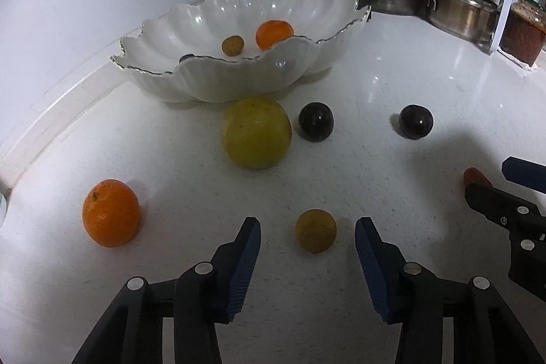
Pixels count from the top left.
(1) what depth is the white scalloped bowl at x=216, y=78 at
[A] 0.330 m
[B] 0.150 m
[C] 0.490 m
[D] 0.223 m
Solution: [B]
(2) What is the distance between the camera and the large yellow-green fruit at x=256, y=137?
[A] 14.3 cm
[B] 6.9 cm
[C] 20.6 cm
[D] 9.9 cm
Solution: [A]
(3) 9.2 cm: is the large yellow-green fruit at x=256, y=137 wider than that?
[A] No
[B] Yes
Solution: [A]
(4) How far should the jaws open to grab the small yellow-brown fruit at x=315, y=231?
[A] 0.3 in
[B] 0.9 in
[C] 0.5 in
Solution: [B]
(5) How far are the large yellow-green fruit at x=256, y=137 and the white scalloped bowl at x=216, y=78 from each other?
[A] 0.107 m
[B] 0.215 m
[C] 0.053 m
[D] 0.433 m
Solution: [C]
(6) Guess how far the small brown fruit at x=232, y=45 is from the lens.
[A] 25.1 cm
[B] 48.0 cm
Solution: [A]
